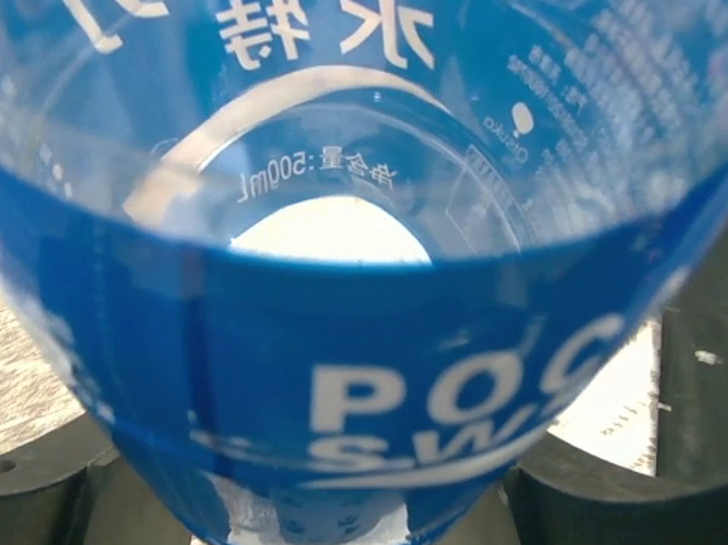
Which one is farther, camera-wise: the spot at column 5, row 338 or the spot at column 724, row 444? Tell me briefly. Farther: the spot at column 724, row 444
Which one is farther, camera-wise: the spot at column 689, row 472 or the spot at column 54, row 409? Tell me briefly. Farther: the spot at column 689, row 472
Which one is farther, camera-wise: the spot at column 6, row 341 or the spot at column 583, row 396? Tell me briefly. Farther: the spot at column 583, row 396
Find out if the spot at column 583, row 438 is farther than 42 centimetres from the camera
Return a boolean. False
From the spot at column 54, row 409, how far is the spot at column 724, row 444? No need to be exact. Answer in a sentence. The distance is about 31 centimetres.
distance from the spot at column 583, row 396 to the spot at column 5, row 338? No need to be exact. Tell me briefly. About 26 centimetres apart.
